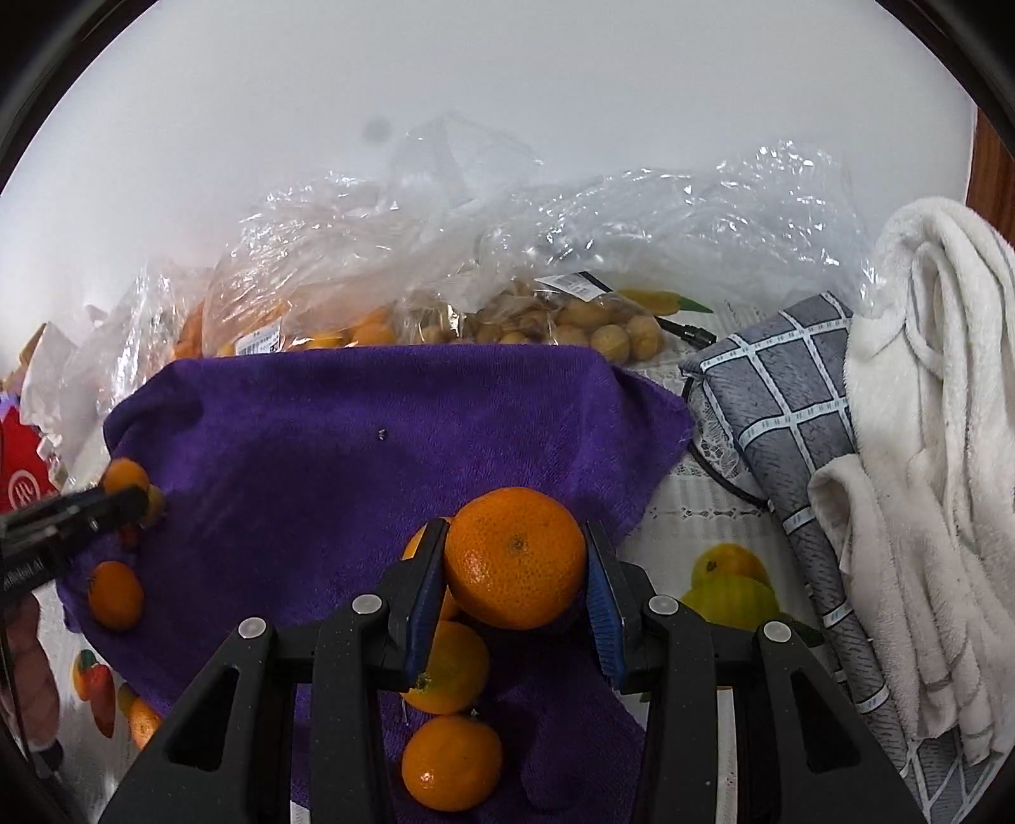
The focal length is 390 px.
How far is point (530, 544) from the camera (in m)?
0.10
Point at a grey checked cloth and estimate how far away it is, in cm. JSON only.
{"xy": [781, 406], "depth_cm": 14.7}
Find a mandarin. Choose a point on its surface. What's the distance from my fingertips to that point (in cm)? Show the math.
Where the fingertips would meet: pixel (518, 539), depth ≈ 12.9 cm
Mandarin: pixel (514, 556), depth ≈ 9.4 cm
Ahead = object depth − fingertip depth = 9.4 − 12.9 = -3.5 cm
Right of the fingertips ≈ -0.1 cm
Down from the fingertips ≈ -0.5 cm
Total distance = √(ahead² + right² + down²) = √((-3.5)² + (-0.1)² + (-0.5)²) = 3.5 cm
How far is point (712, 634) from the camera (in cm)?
6.9
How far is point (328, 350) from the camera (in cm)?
20.4
